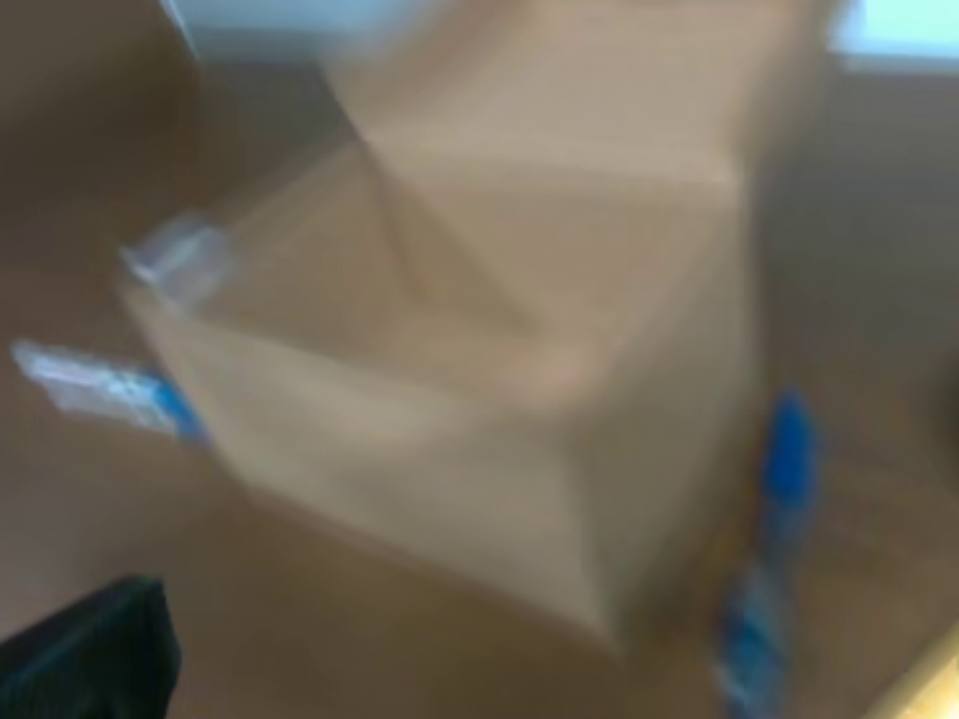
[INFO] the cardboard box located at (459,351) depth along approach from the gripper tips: 0.29 metres.
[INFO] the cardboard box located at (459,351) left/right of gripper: Left.
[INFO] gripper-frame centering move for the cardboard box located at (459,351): 0.06 metres to the left; 0.12 metres down.
